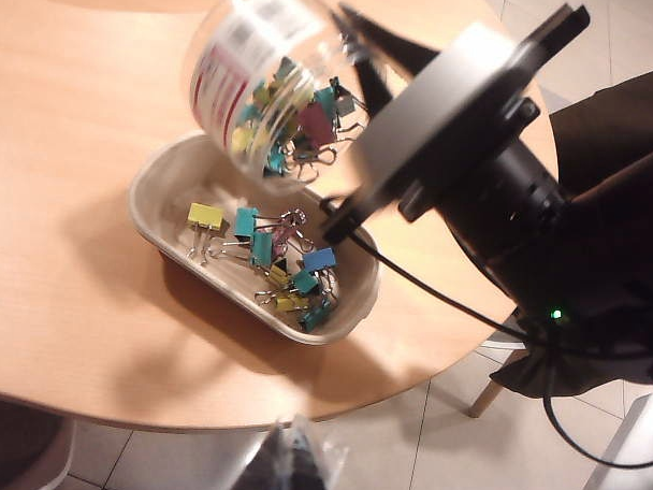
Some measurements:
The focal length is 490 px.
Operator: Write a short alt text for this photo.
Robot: Robot arm tipping colourful binder clips into a tray
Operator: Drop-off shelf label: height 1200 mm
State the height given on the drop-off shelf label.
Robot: 1200 mm
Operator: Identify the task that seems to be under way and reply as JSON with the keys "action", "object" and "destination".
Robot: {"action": "pouring", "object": "binder clips", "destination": "beige tray"}
Operator: pixel column 482, row 233 further from lens than pixel column 154, row 113
Robot: No
Operator: Of pixel column 586, row 185 and pixel column 290, row 40, which sits deeper in the scene?
Robot: Pixel column 586, row 185 lies farther out.
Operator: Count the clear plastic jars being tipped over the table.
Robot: There is one clear plastic jar.
Operator: which is deeper pixel column 459, row 217 or the beige paper tray at column 149, row 203
Robot: The beige paper tray at column 149, row 203 is deeper.
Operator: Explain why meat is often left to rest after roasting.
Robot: Resting lets the juices settle back through the meat, so less runs out when it is carved.
